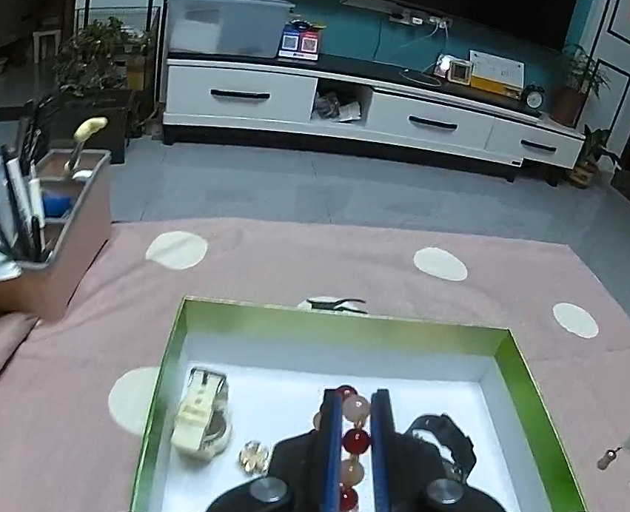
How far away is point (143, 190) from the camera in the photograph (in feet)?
4.86

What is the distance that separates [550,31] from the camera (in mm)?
1916

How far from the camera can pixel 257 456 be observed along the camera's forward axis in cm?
29.6

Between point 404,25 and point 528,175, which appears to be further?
point 528,175

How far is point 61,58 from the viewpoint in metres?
1.53

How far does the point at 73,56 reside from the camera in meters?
1.54

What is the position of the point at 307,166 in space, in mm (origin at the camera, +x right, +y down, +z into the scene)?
(-32, -361, 1821)

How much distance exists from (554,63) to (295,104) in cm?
145.3

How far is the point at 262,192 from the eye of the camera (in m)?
1.59

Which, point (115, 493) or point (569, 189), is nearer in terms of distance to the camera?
point (115, 493)

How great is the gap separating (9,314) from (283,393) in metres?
0.27

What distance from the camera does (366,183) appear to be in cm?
179.1

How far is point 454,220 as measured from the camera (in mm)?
1663

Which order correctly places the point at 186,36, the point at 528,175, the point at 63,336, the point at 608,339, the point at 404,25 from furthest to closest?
the point at 528,175 > the point at 404,25 > the point at 186,36 > the point at 608,339 > the point at 63,336

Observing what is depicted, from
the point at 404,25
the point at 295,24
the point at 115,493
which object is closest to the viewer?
the point at 115,493

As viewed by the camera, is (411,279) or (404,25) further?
(404,25)

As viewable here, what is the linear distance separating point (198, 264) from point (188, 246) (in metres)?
0.03

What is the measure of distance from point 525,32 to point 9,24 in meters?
3.42

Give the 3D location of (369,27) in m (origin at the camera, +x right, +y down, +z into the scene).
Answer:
(0.234, -1.066, 1.921)

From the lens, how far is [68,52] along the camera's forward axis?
152.5 cm

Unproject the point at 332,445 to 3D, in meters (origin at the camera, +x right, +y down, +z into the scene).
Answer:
(0.003, 0.041, 0.092)

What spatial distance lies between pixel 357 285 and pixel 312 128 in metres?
1.45

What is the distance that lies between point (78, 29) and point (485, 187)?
2027 millimetres
